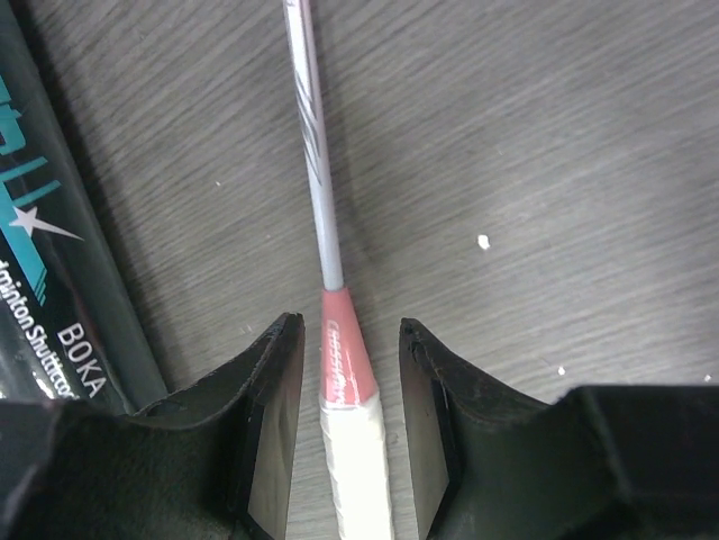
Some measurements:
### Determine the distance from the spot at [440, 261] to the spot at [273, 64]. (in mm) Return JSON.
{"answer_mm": 85}

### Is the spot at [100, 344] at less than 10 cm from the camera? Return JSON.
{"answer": false}

